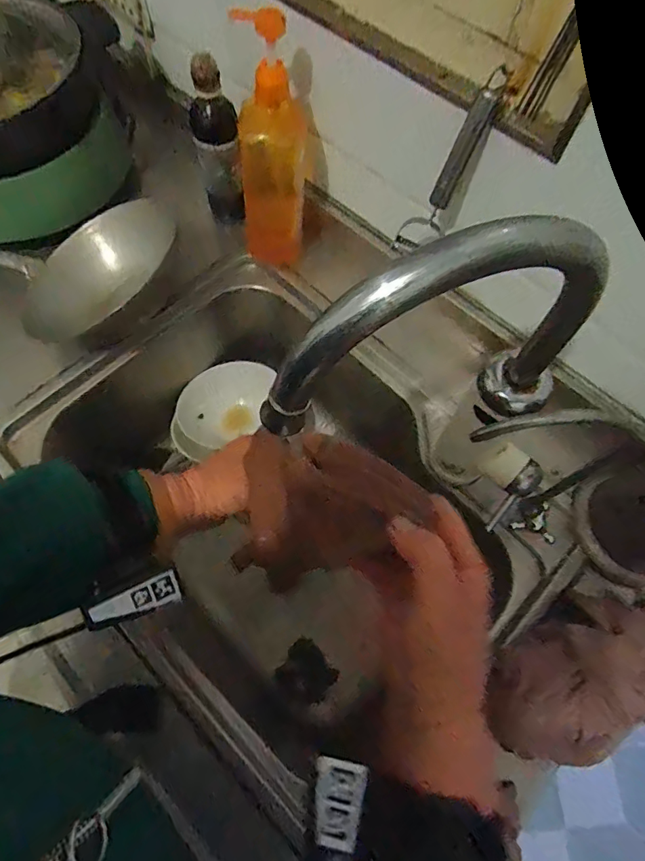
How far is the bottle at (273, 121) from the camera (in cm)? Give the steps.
Edge pixels: (263, 6), (283, 268)
True span ≈ 30.8 cm
Span in the image = √((283 - 263)² + (268 - 6)²) = 263 px
Focal length ≈ 470 px
Depth = focal length · true span / span in the image = 470 · 30.8 / 263 = 55.0 cm
